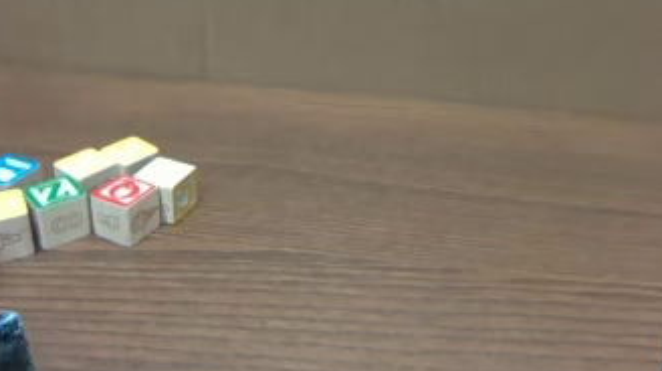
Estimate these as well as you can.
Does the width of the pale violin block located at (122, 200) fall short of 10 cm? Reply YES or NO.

YES.

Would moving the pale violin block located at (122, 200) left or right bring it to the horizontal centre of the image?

Right.

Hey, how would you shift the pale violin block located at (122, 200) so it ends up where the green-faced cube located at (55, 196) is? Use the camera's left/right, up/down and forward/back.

4.1 cm left, 0.2 cm up and 0.1 cm back.

